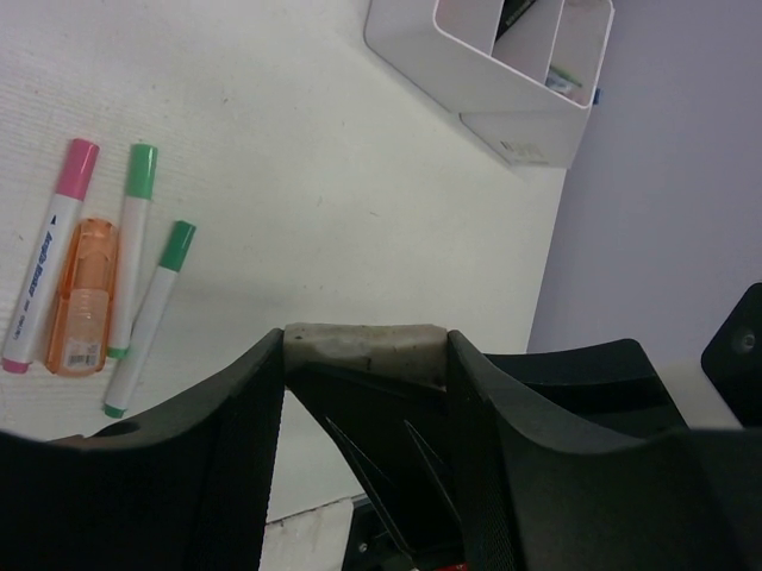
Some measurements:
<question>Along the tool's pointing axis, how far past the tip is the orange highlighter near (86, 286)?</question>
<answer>About 8 cm.</answer>
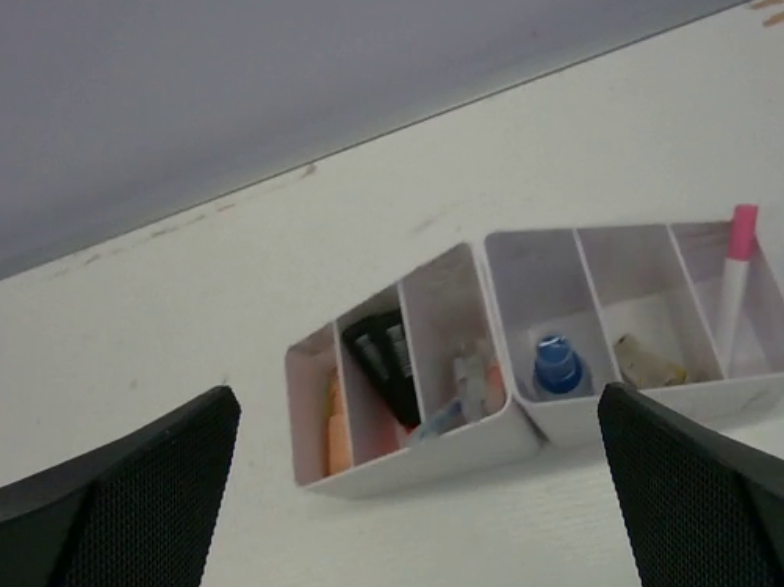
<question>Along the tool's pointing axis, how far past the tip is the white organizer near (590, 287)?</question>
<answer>About 13 cm.</answer>
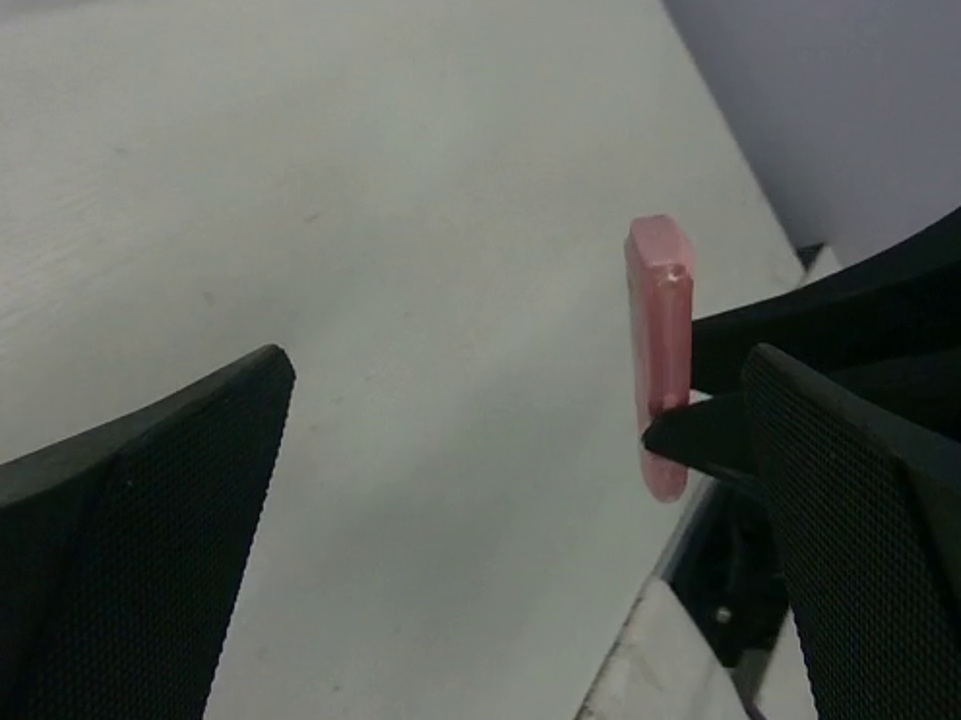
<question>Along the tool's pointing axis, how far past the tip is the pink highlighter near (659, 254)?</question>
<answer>About 4 cm.</answer>
